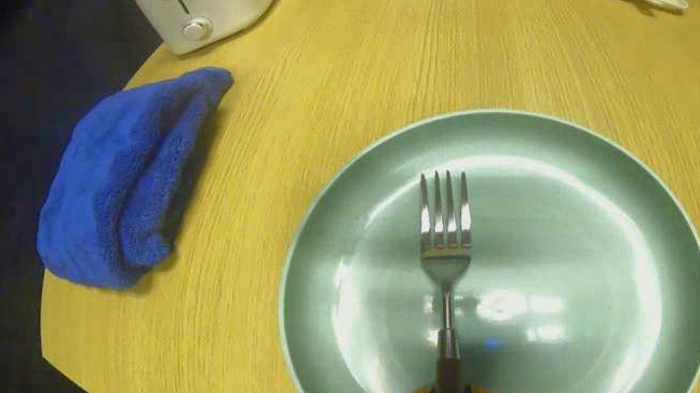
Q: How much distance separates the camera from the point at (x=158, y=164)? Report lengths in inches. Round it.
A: From where the picture was taken, the point at (x=158, y=164) is about 8 in away.
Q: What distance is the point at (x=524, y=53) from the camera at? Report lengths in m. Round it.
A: The z-distance from the camera to the point at (x=524, y=53) is 0.22 m.
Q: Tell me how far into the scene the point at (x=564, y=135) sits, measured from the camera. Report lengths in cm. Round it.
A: Looking through the camera, the point at (x=564, y=135) is about 15 cm away.
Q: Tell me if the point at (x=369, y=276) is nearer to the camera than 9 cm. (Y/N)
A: N
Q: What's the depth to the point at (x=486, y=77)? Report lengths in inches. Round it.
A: From the viewpoint of this photo, the point at (x=486, y=77) is 8 in away.
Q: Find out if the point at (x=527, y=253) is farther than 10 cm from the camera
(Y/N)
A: Y
